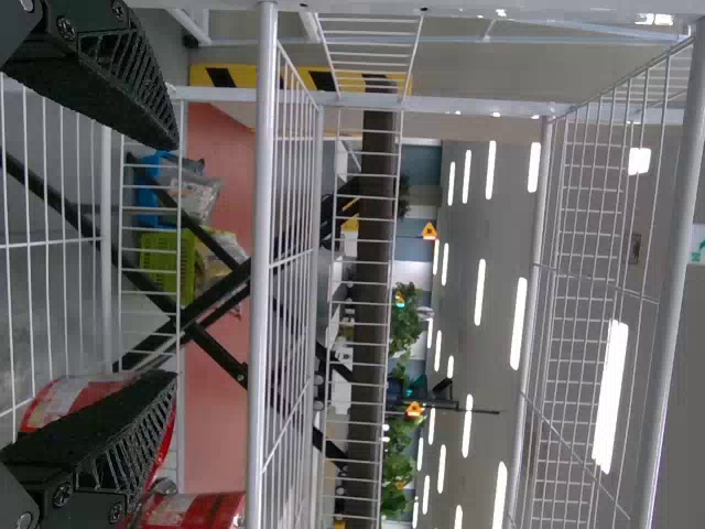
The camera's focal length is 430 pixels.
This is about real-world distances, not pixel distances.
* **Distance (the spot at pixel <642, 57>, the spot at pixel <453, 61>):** 61.3 cm
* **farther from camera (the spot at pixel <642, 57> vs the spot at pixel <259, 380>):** the spot at pixel <642, 57>
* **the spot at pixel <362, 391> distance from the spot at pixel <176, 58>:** 141.7 cm
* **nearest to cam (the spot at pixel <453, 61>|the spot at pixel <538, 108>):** the spot at pixel <538, 108>
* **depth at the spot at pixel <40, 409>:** 41.1 cm
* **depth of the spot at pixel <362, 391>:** 52.2 cm
